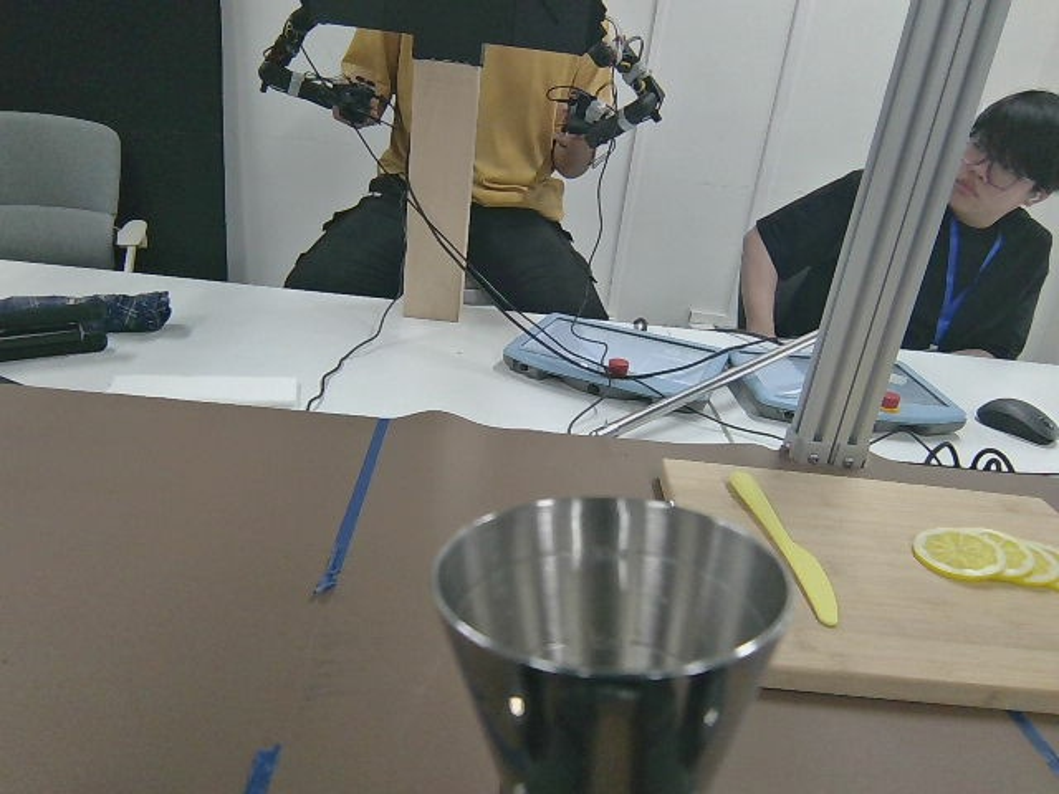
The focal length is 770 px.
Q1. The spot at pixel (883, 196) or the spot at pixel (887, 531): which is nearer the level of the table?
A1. The spot at pixel (887, 531).

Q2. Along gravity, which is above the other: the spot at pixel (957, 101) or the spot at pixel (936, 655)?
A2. The spot at pixel (957, 101).

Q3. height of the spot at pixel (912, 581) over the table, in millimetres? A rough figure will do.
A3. 16 mm.

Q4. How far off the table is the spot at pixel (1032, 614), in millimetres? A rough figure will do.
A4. 16 mm.

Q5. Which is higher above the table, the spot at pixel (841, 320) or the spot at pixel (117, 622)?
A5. The spot at pixel (841, 320).

